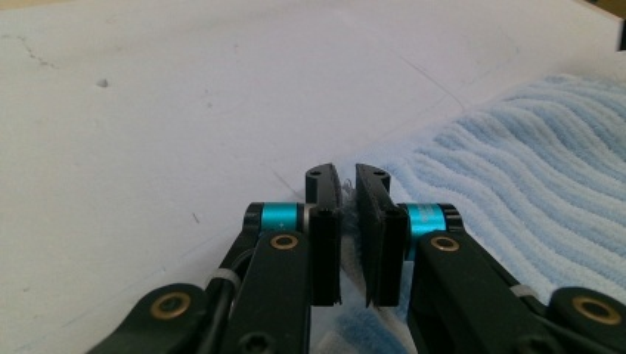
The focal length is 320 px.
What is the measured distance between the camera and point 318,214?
0.270 feet

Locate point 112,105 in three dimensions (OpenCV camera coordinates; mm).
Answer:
(-105, -38, 167)

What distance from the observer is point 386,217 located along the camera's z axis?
0.261 feet

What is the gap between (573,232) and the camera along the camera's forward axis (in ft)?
0.515

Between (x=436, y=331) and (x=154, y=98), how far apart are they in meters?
0.174

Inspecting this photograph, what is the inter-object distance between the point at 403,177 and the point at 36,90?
19.6cm

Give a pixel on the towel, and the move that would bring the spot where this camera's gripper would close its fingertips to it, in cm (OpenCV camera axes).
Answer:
(532, 170), offset (11.4, -0.6, 6.8)

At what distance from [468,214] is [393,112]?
0.081 metres

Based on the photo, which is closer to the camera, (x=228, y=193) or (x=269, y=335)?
(x=269, y=335)

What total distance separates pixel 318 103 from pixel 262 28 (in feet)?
0.287

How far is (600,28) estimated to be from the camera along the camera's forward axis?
1.178 ft

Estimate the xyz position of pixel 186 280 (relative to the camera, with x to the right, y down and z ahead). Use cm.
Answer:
(-4.8, 3.9, 12.1)

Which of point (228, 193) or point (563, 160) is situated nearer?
point (228, 193)

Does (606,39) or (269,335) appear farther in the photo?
(606,39)

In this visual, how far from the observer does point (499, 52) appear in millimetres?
284

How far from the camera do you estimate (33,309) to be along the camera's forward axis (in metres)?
0.107

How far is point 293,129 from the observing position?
180mm

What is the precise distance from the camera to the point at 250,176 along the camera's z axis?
15.5 cm
